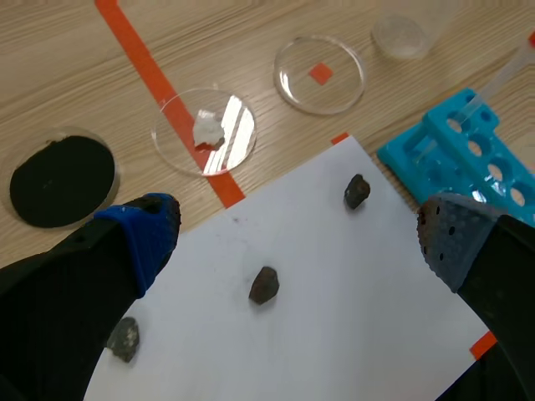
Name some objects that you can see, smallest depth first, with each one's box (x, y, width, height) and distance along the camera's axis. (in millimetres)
1. dark rock: [107, 317, 33, 46], 217 mm
2. blue test tube rack: [378, 89, 157, 137], 232 mm
3. dark rock: [249, 266, 30, 39], 236 mm
4. white paper sheet: [85, 138, 402, 263], 259 mm
5. petri dish with black powder: [3, 126, 116, 102], 264 mm
6. dark rock: [344, 174, 26, 36], 267 mm
7. white chunk: [193, 109, 32, 37], 278 mm
8. clear petri dish: [151, 88, 106, 88], 291 mm
9. clear plastic cup: [372, 0, 85, 58], 309 mm
10. clear petri dish: [273, 35, 93, 79], 323 mm

